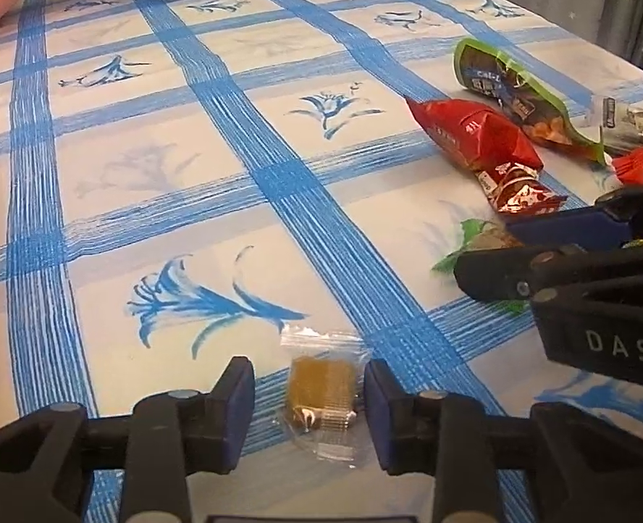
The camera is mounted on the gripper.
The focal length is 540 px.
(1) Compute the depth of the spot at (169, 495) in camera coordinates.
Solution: 6.8 cm
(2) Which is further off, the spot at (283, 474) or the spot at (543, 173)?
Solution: the spot at (543, 173)
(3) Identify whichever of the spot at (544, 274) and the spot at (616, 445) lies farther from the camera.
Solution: the spot at (544, 274)
